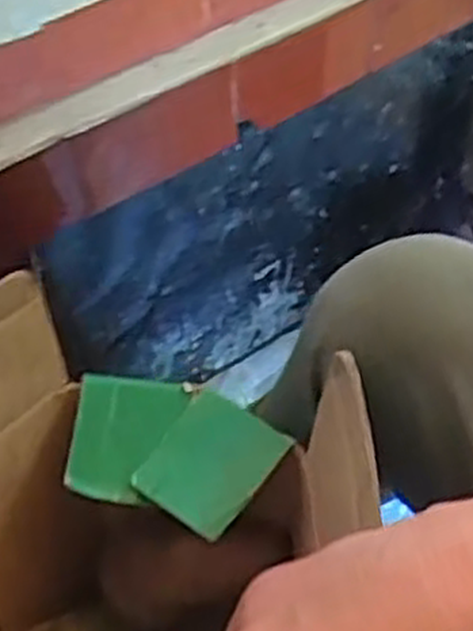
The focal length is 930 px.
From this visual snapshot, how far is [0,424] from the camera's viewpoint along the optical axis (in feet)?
1.724

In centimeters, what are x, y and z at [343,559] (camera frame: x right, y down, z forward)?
(4.1, 9.3, 34.9)

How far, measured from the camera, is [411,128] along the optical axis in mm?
981

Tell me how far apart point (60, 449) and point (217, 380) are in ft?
1.412

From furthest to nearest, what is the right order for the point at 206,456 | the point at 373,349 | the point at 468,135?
the point at 468,135 → the point at 206,456 → the point at 373,349

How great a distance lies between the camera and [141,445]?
0.529 m

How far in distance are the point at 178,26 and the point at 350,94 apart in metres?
0.218

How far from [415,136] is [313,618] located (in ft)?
2.454

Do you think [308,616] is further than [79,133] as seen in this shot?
No

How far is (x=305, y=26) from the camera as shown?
0.745 m

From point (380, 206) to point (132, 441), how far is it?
578mm

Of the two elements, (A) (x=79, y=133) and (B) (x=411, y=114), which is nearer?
(A) (x=79, y=133)

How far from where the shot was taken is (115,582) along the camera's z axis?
23.87 inches

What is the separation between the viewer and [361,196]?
99.2 cm

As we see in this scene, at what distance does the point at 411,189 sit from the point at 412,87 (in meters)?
0.142

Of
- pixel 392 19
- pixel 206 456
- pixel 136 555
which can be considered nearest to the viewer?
pixel 206 456

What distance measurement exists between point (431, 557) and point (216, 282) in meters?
0.601

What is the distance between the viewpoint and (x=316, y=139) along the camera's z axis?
877mm

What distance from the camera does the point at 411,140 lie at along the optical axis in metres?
0.989

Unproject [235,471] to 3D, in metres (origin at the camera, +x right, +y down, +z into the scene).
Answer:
(-0.001, 0.087, 0.515)

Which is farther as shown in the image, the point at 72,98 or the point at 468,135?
the point at 468,135

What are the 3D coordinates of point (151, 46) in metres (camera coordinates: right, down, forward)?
(-0.062, -0.197, 0.708)

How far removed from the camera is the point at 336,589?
0.333 m
